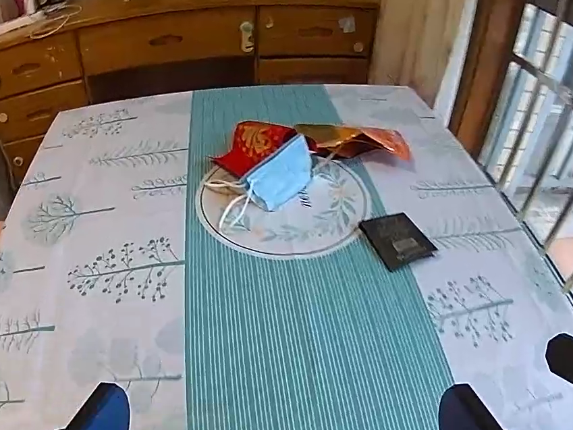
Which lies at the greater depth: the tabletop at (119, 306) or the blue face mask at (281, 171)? The blue face mask
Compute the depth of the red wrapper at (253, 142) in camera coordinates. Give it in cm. 49.7 cm
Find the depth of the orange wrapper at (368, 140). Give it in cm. 50.0 cm
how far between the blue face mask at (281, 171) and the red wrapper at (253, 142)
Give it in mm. 73 mm
